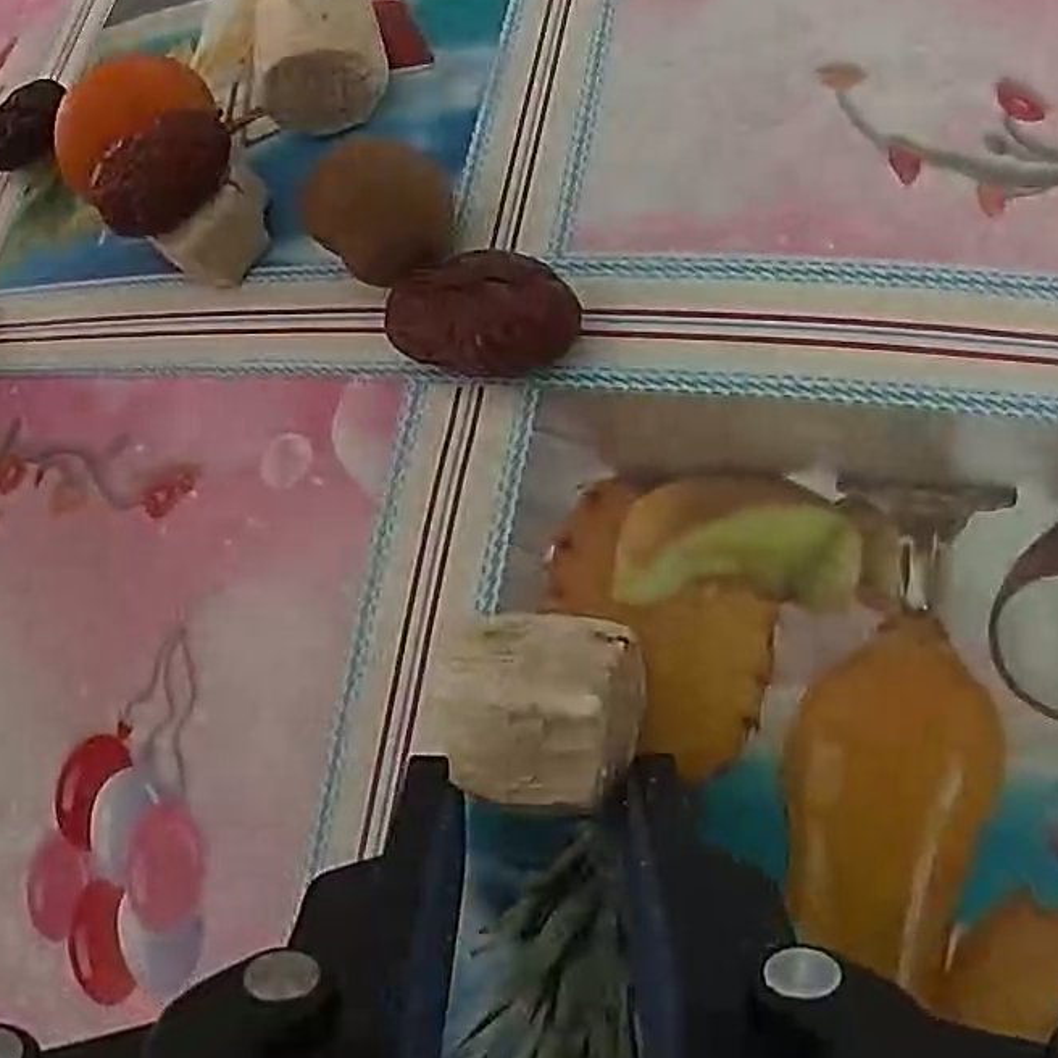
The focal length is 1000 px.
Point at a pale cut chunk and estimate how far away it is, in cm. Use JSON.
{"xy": [537, 713], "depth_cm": 11.5}
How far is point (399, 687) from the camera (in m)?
0.143
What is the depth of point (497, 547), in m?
0.146
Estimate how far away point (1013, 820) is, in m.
0.113
